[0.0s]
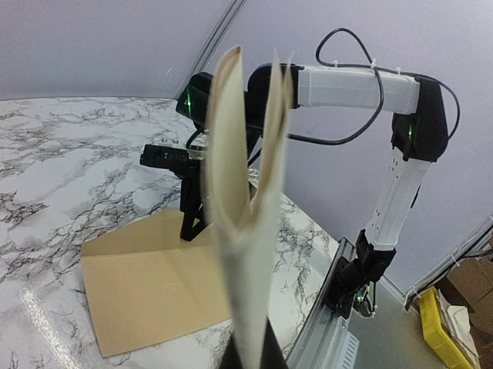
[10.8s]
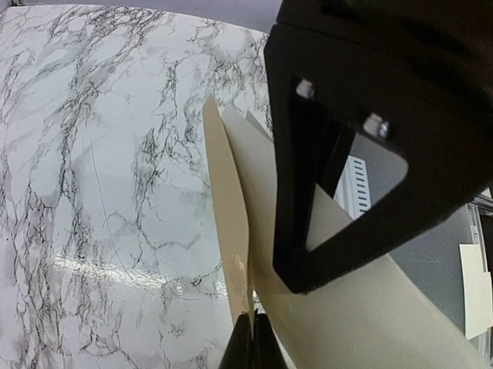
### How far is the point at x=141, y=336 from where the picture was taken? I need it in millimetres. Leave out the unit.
230

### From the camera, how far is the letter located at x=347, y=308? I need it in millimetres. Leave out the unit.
76

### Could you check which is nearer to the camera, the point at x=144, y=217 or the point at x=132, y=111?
point at x=144, y=217

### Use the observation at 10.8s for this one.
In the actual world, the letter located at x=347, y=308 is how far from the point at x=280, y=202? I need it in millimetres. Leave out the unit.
42

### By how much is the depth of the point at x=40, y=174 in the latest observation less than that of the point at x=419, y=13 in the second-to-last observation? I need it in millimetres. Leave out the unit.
240

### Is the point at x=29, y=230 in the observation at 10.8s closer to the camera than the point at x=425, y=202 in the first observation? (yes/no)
yes

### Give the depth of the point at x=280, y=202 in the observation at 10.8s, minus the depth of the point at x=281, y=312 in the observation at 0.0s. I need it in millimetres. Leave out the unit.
-308

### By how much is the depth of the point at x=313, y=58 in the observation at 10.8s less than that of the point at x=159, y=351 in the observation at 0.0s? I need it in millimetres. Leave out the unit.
194

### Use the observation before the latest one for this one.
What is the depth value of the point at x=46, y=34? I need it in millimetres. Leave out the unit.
367

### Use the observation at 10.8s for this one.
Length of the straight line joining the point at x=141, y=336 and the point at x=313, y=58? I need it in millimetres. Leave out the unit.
290

